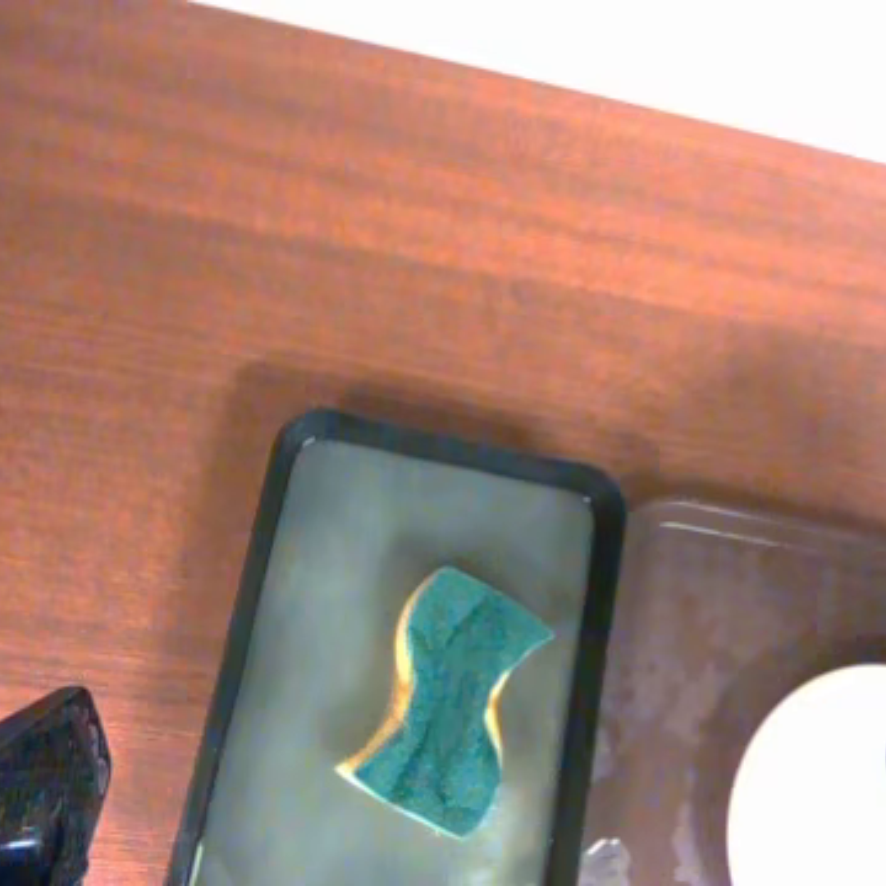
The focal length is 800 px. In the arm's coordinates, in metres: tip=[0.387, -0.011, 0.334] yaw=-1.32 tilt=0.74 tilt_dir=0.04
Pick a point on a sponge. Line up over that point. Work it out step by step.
Sponge: at (429, 764)
Where the gripper would land: (376, 677)
Error right in the image ≈ 0.026 m
Error up in the image ≈ -0.040 m
Image right, in the arm's axes = (cos(yaw), sin(yaw)) = (cos(-1.32), sin(-1.32)) = (0.248, -0.969)
Image up, in the arm's axes = (-sin(yaw), cos(yaw)) = (0.969, 0.248)
Move = error right × image right + error up × image up = 0.026 × (0.248, -0.969) + (-0.040) × (0.969, 0.248) = (-0.032, -0.035) m
New position = tip + move = (0.387, -0.011) + (-0.032, -0.035) = (0.355, -0.046) m
Distance to move = √((-0.032)² + (-0.035)²) = 0.047 m
Already lined up (within 0.02 m)? 0.047 ≥ 0.02, so no
